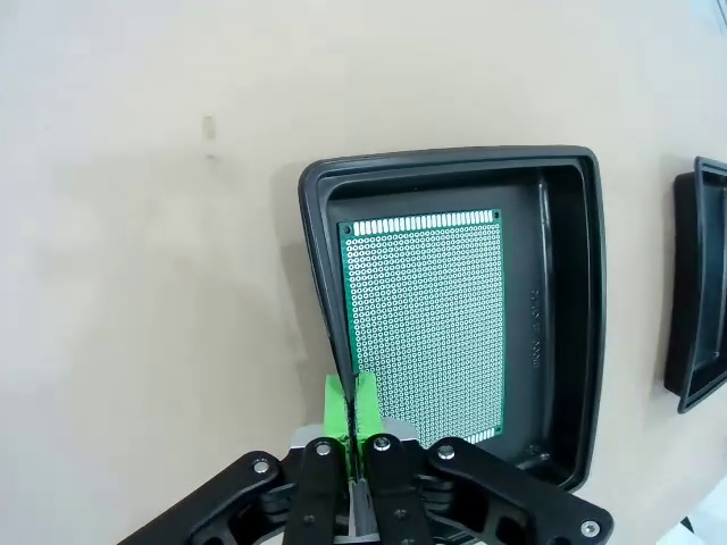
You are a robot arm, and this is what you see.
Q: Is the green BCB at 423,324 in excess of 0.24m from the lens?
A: no
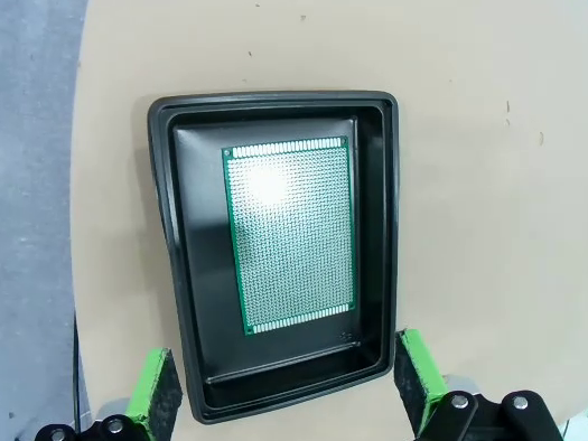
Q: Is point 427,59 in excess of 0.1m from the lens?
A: yes
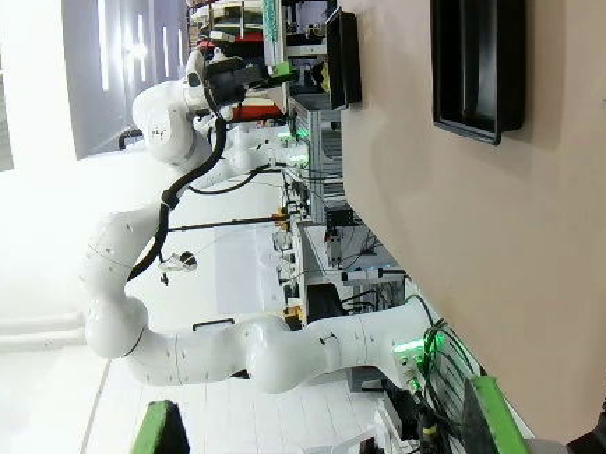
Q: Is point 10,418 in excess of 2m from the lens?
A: yes
